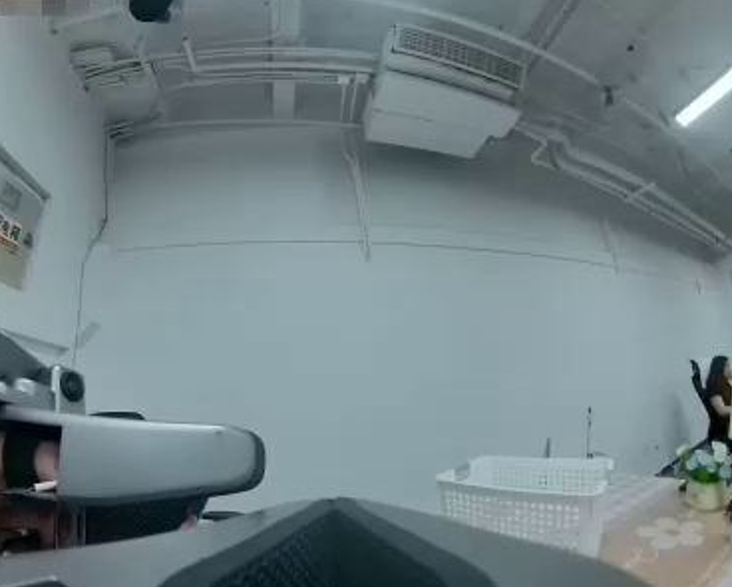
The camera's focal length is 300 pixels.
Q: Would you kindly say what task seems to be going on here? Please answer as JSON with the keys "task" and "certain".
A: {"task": "unclear; possibly tabletop handling", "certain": false}
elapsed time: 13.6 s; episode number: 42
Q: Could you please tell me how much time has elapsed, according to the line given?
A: The elapsed time is 13.6 s.
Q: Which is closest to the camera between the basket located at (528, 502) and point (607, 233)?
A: the basket located at (528, 502)
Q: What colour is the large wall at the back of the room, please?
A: Pale grey-white.
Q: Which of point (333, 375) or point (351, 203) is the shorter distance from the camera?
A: point (333, 375)
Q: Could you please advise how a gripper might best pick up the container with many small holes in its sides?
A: Grip its rim gently and keep it level.
